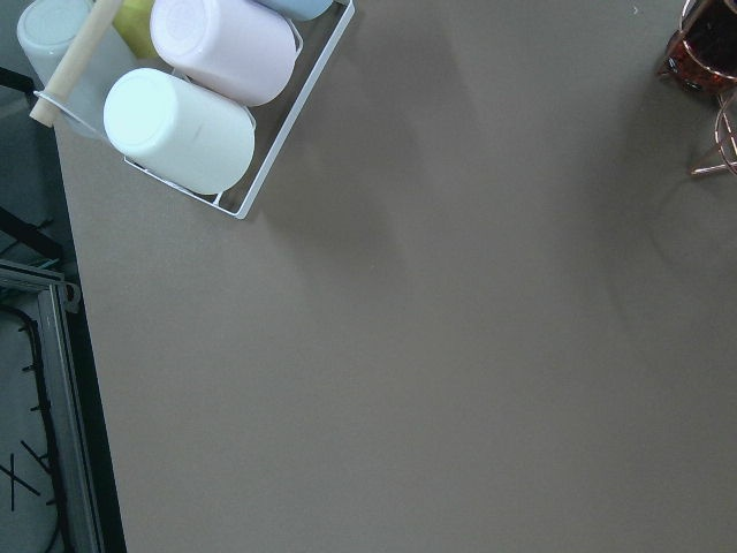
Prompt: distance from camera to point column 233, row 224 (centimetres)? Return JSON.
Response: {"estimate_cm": 48.8}

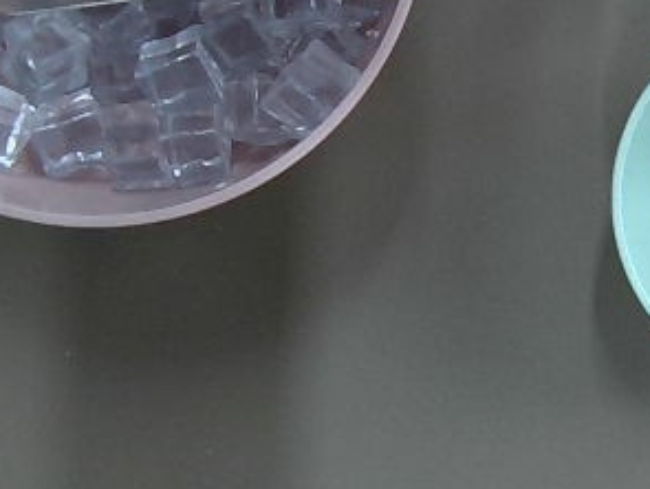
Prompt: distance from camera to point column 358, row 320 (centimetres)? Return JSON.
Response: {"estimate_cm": 40.3}

